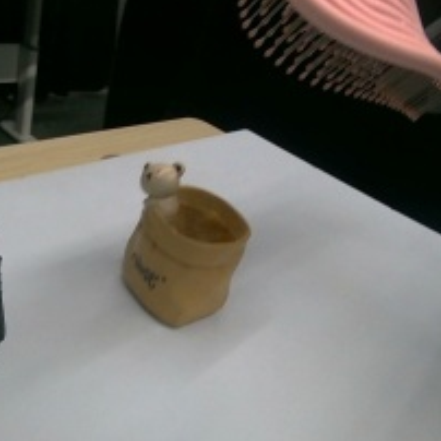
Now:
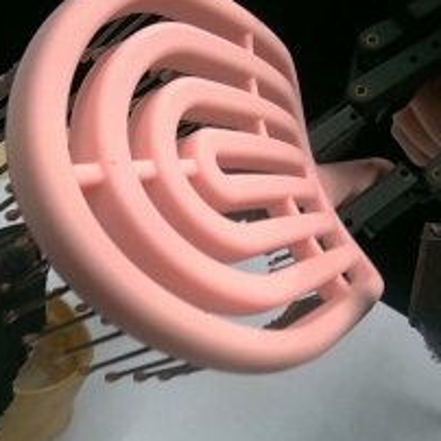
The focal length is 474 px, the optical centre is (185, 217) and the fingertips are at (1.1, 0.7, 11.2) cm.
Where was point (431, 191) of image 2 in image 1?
out of view
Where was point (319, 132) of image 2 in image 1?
[433, 28]
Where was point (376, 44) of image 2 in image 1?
out of view
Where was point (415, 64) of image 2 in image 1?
out of view
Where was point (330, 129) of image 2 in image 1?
out of view
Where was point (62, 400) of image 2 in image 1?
[225, 265]
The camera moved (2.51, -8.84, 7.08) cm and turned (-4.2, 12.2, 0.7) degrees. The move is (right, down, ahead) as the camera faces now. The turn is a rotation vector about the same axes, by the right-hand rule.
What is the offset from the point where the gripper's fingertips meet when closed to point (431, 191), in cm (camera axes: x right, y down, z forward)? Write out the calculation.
In image 1: out of view, so can't triangulate
Depth ≈ 16.4 cm
Right of the camera = (x - centre x) * depth / focal length = (431 - 185) * 16.4 / 474 = 8.5 cm
Down from the camera = (y - centre y) * depth / focal length = (191 - 217) * 16.4 / 474 = -0.9 cm
Offset = (right, down, depth) - fingertips = (8.5, -0.9, 16.4) - (1.1, 0.7, 11.2) = (7.4, -1.6, 5.2) cm
If I closed now, would that point be between the fingertips? no
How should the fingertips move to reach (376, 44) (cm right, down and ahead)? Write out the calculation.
In image 1: out of view, so can't triangulate
Depth ≈ 17.7 cm
Right of the camera = (x - centre x) * depth / focal length = (376 - 185) * 17.7 / 474 = 7.1 cm
Down from the camera = (y - centre y) * depth / focal length = (44 - 217) * 17.7 / 474 = -6.5 cm
Offset = (right, down, depth) - fingertips = (7.1, -6.5, 17.7) - (1.1, 0.7, 11.2) = (6.0, -7.2, 6.5) cm
If I closed now, would that point be between the fingertips? no
